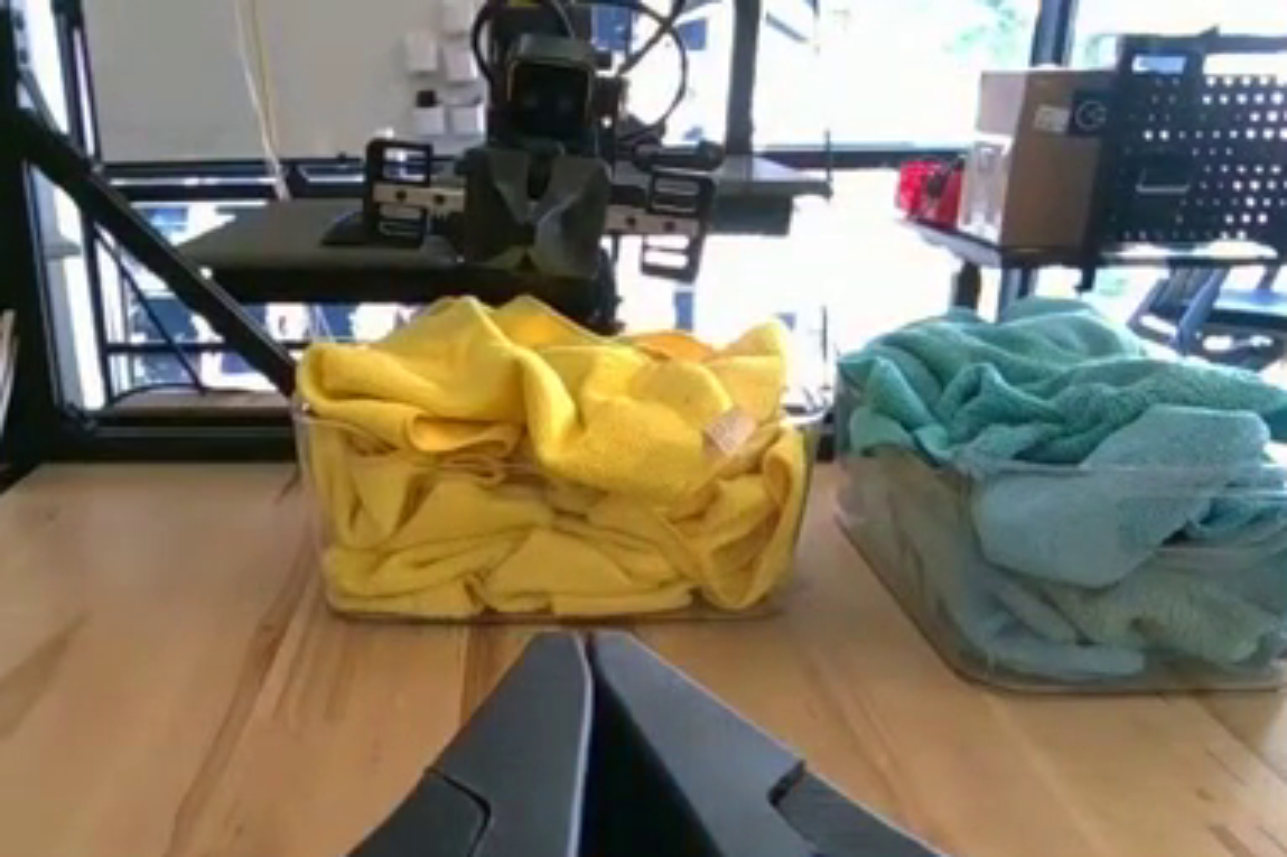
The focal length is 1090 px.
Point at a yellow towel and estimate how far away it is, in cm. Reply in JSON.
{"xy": [556, 468], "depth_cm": 48.5}
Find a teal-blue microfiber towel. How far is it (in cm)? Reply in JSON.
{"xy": [982, 391], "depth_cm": 51.6}
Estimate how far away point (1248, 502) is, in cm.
44.1
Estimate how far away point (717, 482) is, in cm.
51.0
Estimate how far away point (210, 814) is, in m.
0.40
